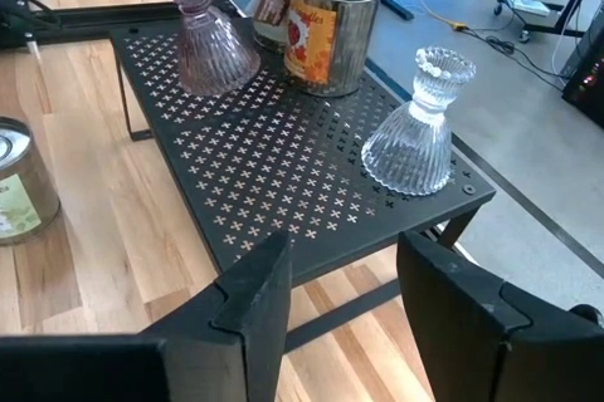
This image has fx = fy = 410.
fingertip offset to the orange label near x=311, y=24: left: 1.2 cm / up: 5.5 cm / forward: 25.1 cm
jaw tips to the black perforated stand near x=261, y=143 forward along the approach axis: 20.2 cm
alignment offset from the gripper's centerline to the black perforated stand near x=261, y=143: left: 5.0 cm / down: 3.0 cm
